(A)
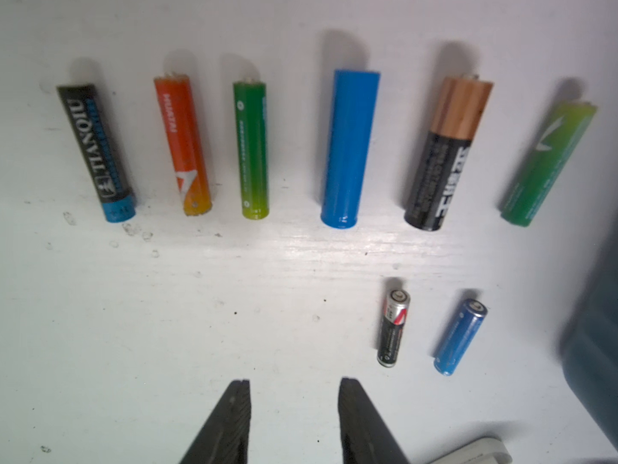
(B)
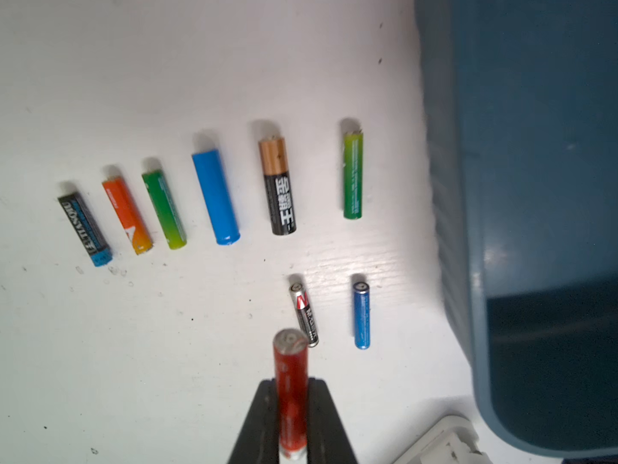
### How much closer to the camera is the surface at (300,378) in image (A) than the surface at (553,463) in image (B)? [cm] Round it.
8 centimeters.

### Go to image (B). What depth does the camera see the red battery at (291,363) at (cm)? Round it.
8 centimeters.

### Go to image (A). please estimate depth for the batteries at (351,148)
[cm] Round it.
9 centimeters.

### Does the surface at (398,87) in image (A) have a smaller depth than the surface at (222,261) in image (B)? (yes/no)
Yes.

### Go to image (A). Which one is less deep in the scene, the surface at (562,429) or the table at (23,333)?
The table at (23,333).

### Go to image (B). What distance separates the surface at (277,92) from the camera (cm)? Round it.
14 centimeters.

